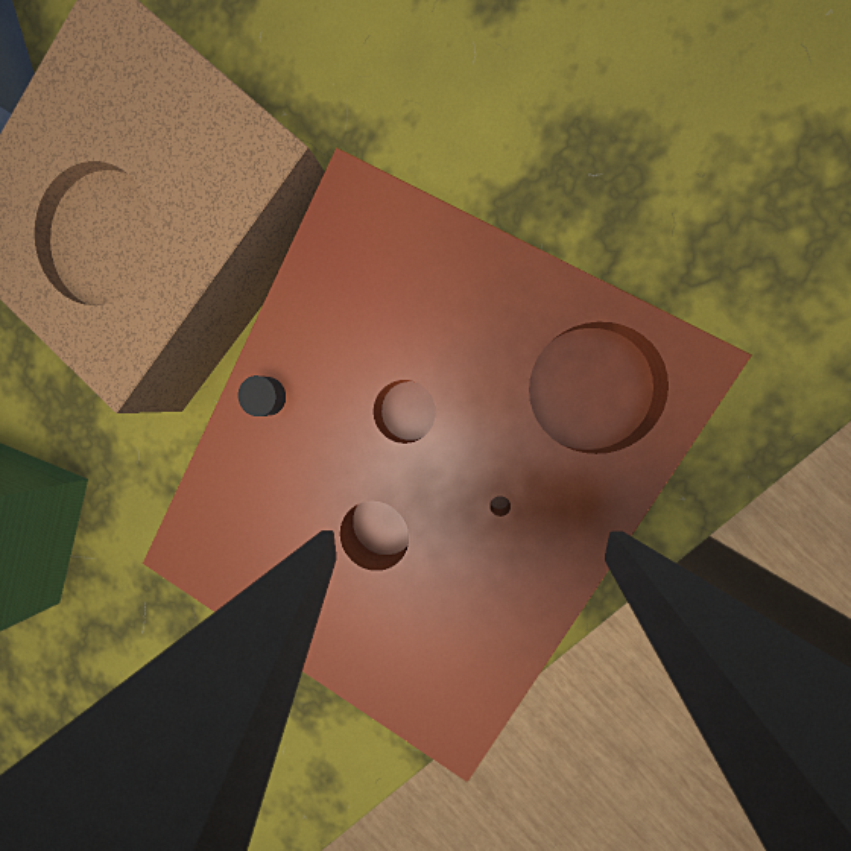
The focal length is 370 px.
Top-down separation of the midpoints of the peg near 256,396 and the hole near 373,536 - 7 centimetres
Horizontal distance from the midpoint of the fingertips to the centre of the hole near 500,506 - 1 centimetre
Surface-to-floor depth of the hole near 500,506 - 1 centimetre
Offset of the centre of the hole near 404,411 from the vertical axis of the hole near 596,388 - 7 centimetres
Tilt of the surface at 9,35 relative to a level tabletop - 90°
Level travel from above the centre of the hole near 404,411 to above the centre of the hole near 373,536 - 5 centimetres
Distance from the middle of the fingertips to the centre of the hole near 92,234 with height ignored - 18 centimetres
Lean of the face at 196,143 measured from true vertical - 90°
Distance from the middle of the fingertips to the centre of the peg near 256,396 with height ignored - 9 centimetres
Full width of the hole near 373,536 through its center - 3 centimetres
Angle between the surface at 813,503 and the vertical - 90°
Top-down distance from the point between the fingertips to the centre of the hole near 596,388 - 6 centimetres
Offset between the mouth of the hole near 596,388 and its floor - 1 centimetre
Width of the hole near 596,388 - 4 centimetres
